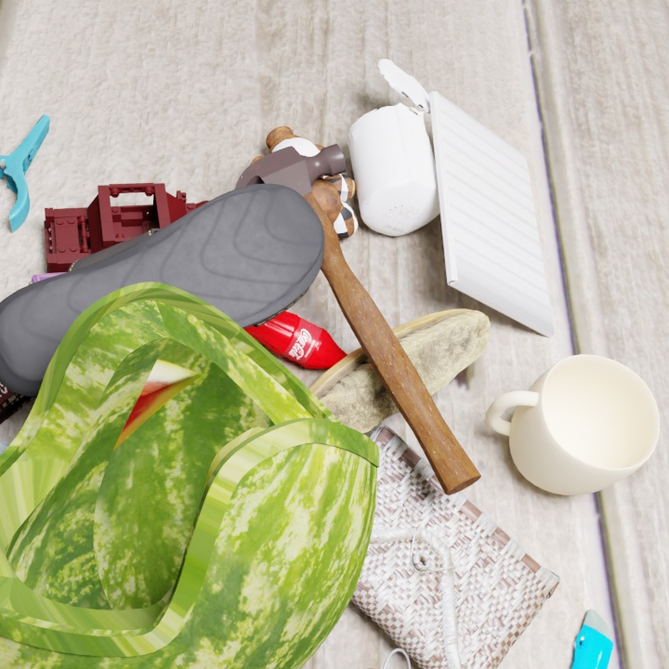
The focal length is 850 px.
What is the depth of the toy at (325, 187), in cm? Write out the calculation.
Edge pixels: (276, 127), (358, 229)
Actual size parallel to the image plane ~ 11.9 cm
Size in pixels = sqrt((358 - 276)**2 + (229 - 127)**2) = 131 px
Depth = focal length * actual size / size in pixels = 850 * 11.9 / 131 = 77.2 cm
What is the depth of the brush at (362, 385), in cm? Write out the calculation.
Edge pixels: (327, 408), (488, 316)
Actual size parallel to the image plane ~ 15.1 cm
Size in pixels = sqrt((488 - 327)**2 + (408 - 316)**2) = 185 px
Depth = focal length * actual size / size in pixels = 850 * 15.1 / 185 = 69.4 cm
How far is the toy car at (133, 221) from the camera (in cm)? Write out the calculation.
Edge pixels: (47, 272), (202, 201)
Actual size parallel to the image plane ~ 14.4 cm
Size in pixels = sqrt((202 - 47)**2 + (272 - 201)**2) = 170 px
Depth = focal length * actual size / size in pixels = 850 * 14.4 / 170 = 72.0 cm
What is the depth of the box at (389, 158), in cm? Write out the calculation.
Edge pixels: (382, 59), (400, 235)
Actual size parallel to the image plane ~ 16.7 cm
Size in pixels = sqrt((400 - 382)**2 + (235 - 59)**2) = 177 px
Depth = focal length * actual size / size in pixels = 850 * 16.7 / 177 = 80.2 cm
